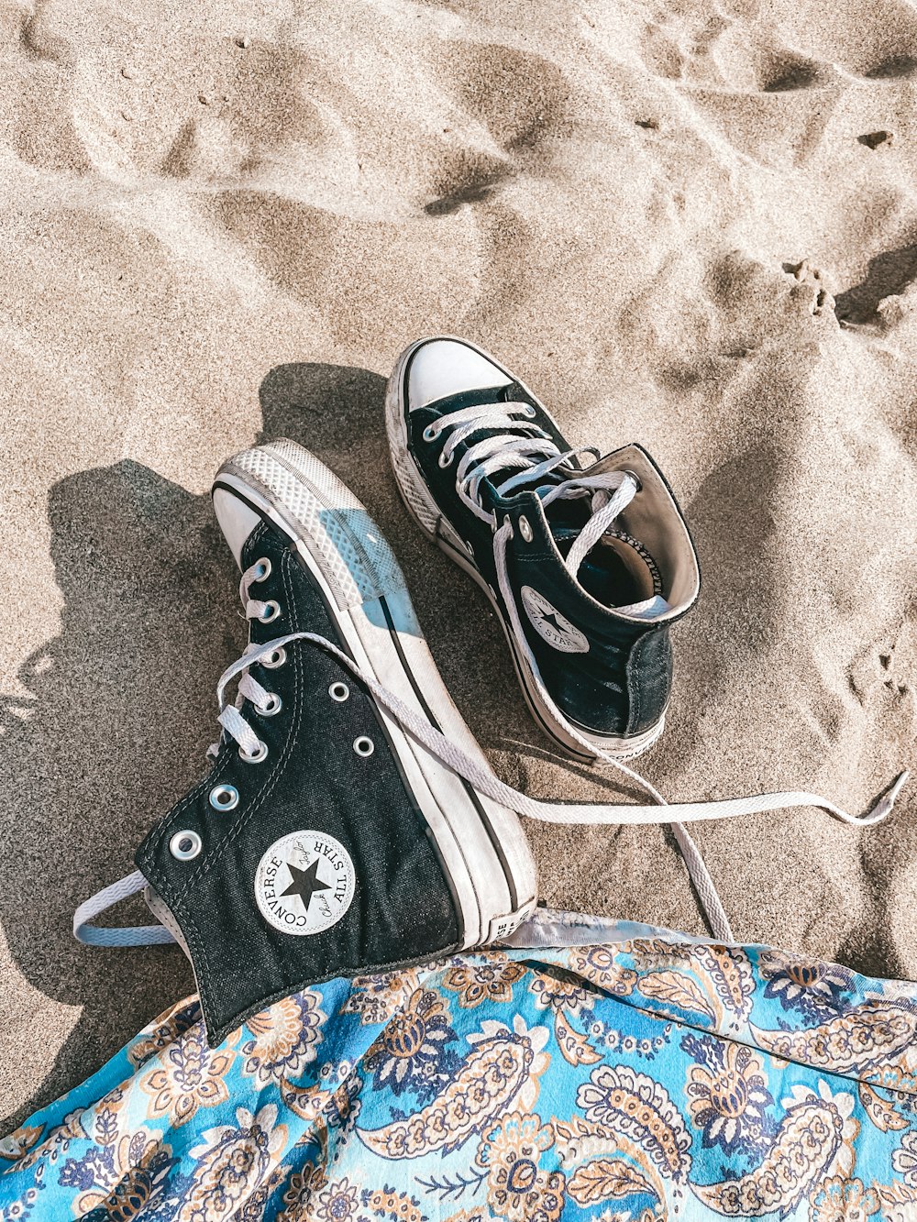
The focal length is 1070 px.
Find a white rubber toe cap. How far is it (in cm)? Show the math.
Position in the image: (449, 371)
Edge pixels: (407, 378), (498, 366)
Span in pixels = √((498 − 407)² + (378 − 366)²) = 92 px
Real span ≈ 5.1 cm
Distance = focal length × real span ÷ span in pixels = 1070 × 5.1 ÷ 92 = 59.3 cm
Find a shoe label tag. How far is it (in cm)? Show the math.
Position in the image: (304, 883)
Edge pixels: (275, 928), (333, 836)
Span in pixels = √((333 − 275)² + (928 − 836)²) = 109 px
Real span ≈ 5.0 cm
Distance = focal length × real span ÷ span in pixels = 1070 × 5.0 ÷ 109 = 49.1 cm
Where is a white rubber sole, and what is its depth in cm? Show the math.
Position in the image: (394, 665)
Edge pixels: (277, 445), (519, 921)
Span in pixels = √((519 − 277)² + (921 − 445)²) = 534 px
Real span ≈ 27.6 cm
Distance = focal length × real span ÷ span in pixels = 1070 × 27.6 ÷ 534 = 55.3 cm
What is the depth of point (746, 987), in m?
0.484
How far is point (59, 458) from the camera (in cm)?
57.9
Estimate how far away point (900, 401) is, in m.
0.629
